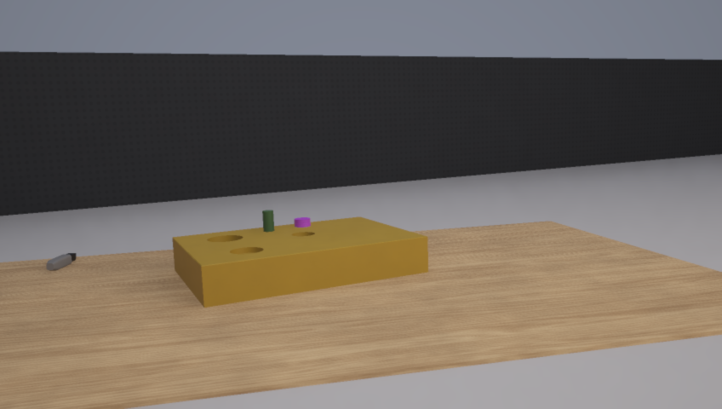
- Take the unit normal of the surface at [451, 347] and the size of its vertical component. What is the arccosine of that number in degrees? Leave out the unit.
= 0
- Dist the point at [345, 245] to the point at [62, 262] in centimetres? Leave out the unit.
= 28.9
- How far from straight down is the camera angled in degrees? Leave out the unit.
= 82
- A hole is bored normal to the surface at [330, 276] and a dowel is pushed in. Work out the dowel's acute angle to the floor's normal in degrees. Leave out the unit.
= 90
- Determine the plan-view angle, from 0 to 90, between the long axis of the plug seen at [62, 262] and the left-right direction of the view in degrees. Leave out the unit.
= 88
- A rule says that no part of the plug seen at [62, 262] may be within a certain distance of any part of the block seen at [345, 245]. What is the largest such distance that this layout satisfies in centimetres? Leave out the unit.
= 11.5
